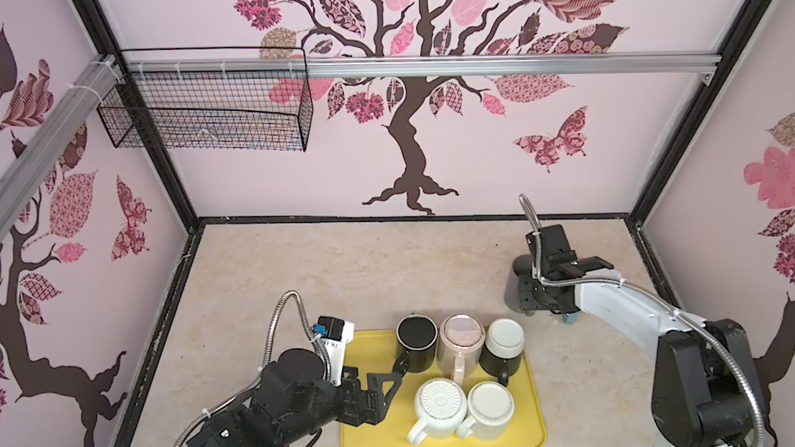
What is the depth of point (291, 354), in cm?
56.8
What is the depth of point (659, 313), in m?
0.558
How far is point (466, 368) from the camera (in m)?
0.863
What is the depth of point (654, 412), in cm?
54.5
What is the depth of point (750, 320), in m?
0.835
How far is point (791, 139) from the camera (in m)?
0.804
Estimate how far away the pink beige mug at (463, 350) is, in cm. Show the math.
Real size: about 13.8 cm
Edges: (463, 313), (463, 386)
Apparent size = 386 - 313 = 73 px
Focal length: about 470 px
Depth = focal length * real size / apparent size = 470 * 13.8 / 73 = 88.8 cm
